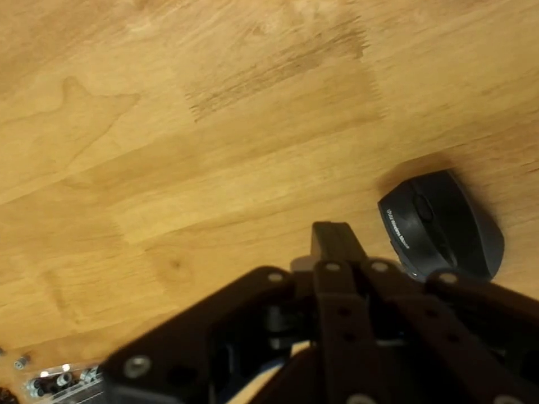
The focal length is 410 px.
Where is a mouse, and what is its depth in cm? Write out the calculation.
Pixel: (441, 224)
Edge pixels: (399, 256), (485, 210)
Span in the image = √((485 − 399)² + (256 − 210)²) = 98 px
Real span ≈ 6.7 cm
Depth = focal length × real span / span in the image = 410 × 6.7 / 98 = 28.0 cm
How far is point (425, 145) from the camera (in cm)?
29.4
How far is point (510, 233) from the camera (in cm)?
30.7
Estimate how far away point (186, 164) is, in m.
0.337
